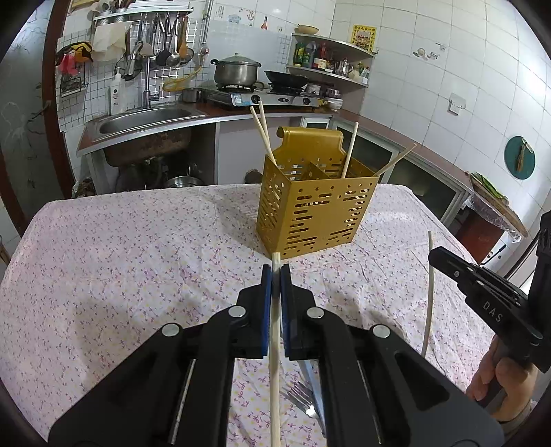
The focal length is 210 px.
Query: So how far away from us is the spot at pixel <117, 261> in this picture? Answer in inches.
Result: Roughly 9.4 inches.
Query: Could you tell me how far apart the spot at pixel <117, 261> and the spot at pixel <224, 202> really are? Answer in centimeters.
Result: That's roughly 21.7 centimeters.
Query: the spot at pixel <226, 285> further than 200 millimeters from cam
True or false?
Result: True.
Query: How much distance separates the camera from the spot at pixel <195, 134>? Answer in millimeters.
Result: About 1015 millimeters.
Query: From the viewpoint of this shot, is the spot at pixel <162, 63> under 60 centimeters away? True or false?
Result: False.
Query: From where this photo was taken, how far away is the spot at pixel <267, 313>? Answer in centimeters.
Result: 8.2 centimeters.
